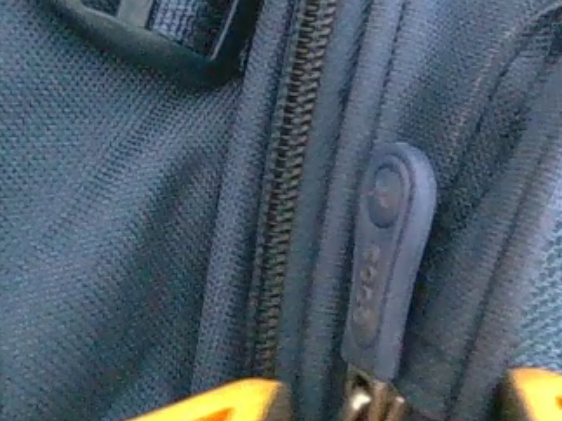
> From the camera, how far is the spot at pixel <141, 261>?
12.2cm
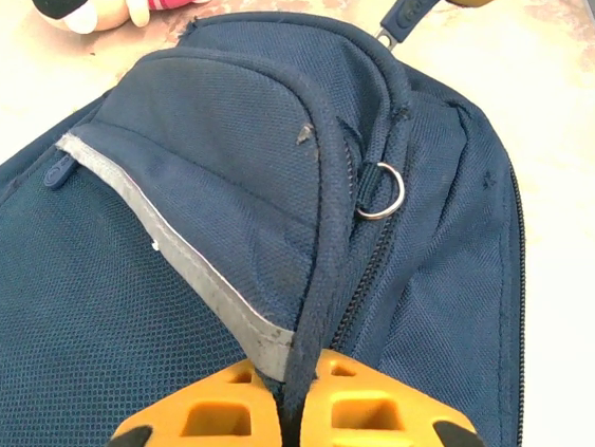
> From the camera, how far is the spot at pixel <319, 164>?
9.1cm
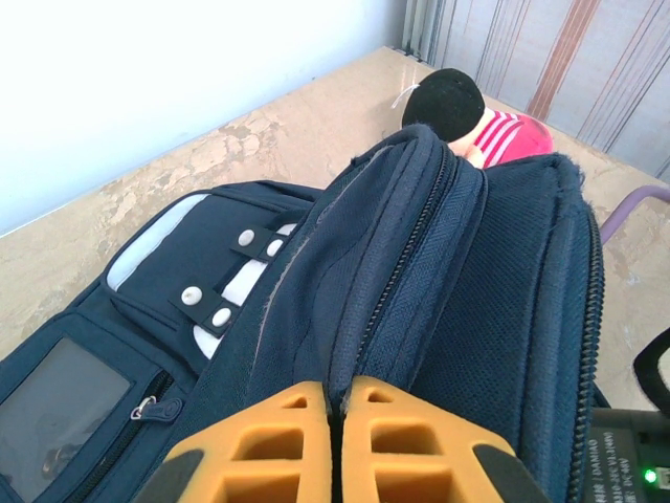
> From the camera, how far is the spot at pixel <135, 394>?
29.1cm
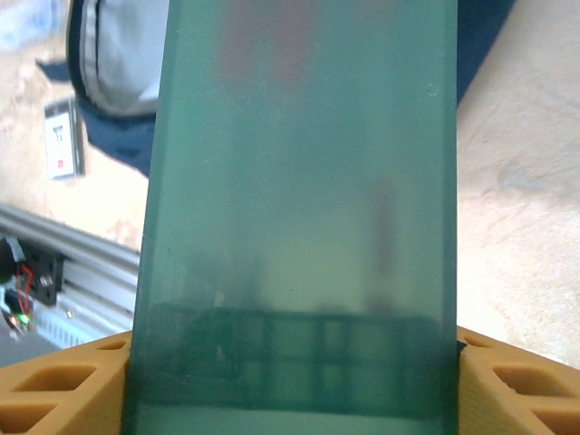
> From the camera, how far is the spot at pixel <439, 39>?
7.7cm
